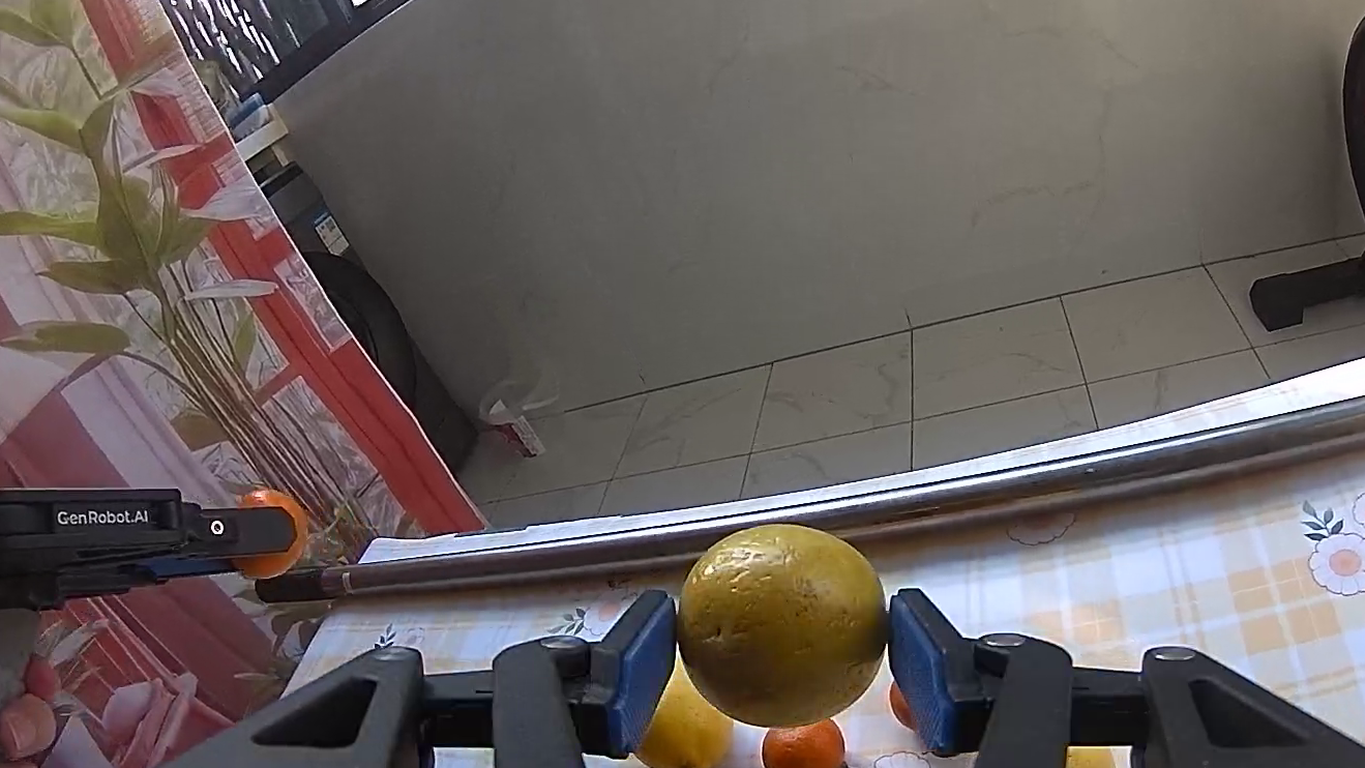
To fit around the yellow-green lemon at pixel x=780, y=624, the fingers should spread 1.3 inches.
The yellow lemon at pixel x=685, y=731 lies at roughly 13.1 inches from the camera.
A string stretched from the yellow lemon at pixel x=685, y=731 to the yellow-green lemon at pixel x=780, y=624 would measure 9.8 inches.
